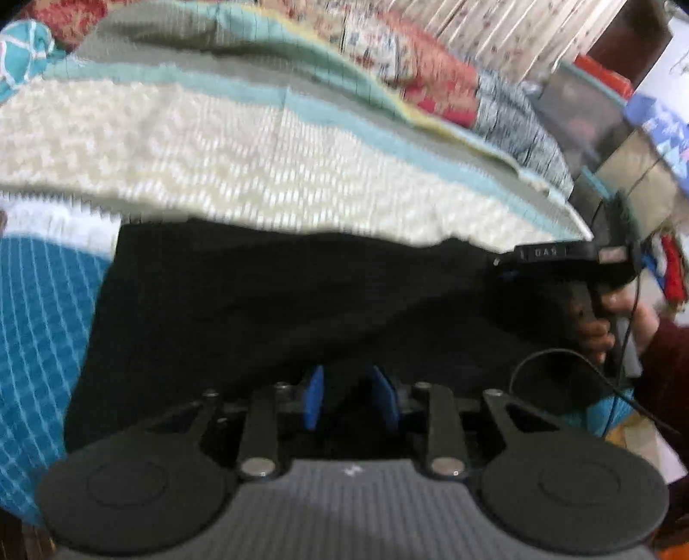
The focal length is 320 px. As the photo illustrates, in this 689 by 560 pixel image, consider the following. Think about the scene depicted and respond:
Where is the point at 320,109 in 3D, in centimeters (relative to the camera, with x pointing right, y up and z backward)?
(-5.2, 29.7, -45.2)

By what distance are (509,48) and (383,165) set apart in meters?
1.352

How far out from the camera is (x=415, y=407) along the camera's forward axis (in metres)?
0.095

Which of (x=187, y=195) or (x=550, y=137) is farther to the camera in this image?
(x=550, y=137)

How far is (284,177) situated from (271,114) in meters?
0.165

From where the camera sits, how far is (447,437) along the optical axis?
0.227 ft

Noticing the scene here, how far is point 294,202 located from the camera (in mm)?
277

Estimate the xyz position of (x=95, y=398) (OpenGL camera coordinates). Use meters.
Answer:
(-0.112, -0.046, -0.101)

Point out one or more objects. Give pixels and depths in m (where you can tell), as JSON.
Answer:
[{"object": "blue patterned sheet", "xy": [38, 310]}, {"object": "beige chevron quilt", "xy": [215, 163], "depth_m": 0.267}]

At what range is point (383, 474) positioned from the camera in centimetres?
5.8

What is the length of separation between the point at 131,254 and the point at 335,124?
390mm

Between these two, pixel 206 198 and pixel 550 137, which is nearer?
pixel 206 198

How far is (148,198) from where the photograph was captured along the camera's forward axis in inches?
8.24

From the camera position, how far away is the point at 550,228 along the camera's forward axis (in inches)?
24.99

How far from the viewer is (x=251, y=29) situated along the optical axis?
44.0 cm

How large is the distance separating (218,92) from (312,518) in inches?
19.89

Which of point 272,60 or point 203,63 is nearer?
point 203,63

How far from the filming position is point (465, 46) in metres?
1.065
